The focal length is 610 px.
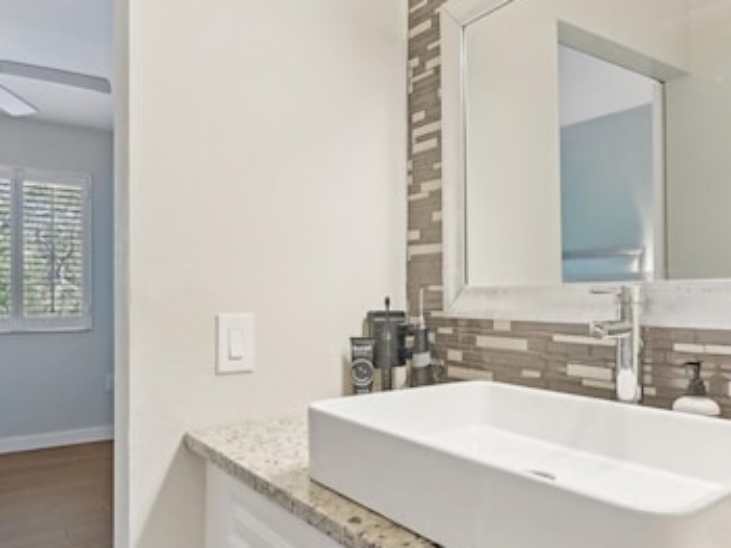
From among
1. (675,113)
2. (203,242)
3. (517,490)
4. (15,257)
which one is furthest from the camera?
(15,257)

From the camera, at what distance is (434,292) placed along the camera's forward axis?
147 centimetres

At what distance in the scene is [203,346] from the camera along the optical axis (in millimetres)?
1262

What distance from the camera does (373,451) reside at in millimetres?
768

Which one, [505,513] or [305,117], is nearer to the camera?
[505,513]

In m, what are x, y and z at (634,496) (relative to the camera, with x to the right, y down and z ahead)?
(0.37, 0.30, 0.78)

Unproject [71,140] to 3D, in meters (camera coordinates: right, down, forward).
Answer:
(-2.20, -1.00, 4.88)

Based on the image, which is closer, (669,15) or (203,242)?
(669,15)

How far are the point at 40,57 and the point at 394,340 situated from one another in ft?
10.6

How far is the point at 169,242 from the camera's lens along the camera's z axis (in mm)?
1236

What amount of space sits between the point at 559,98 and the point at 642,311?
49 cm

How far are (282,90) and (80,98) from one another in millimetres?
3364

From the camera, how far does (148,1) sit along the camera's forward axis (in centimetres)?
123

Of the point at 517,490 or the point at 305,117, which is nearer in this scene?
the point at 517,490

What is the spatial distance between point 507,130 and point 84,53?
118 inches

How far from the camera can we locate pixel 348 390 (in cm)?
144

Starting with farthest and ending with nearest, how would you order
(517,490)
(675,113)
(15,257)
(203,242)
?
(15,257)
(203,242)
(675,113)
(517,490)

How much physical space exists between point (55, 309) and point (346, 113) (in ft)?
13.4

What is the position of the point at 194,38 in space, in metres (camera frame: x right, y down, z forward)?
(-0.34, -0.47, 1.28)

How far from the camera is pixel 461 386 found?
114 centimetres

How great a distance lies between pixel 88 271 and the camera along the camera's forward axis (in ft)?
16.3

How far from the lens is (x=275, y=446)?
43.7 inches

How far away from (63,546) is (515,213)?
2.68 metres
